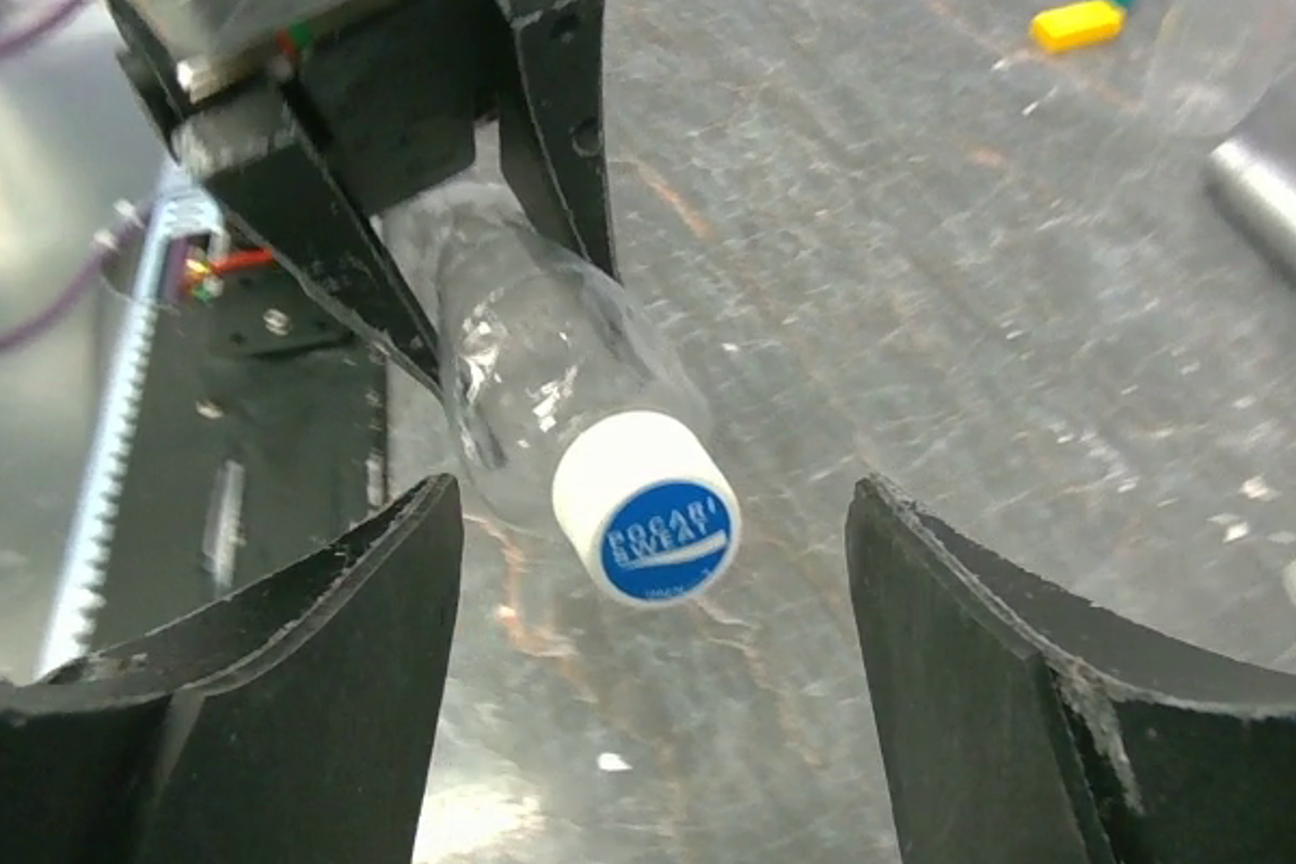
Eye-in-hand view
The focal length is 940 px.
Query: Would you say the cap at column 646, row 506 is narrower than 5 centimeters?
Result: yes
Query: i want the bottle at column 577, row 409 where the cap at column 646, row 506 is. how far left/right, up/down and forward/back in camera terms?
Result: right by 1.4 centimeters / down by 1.6 centimeters / back by 2.4 centimeters
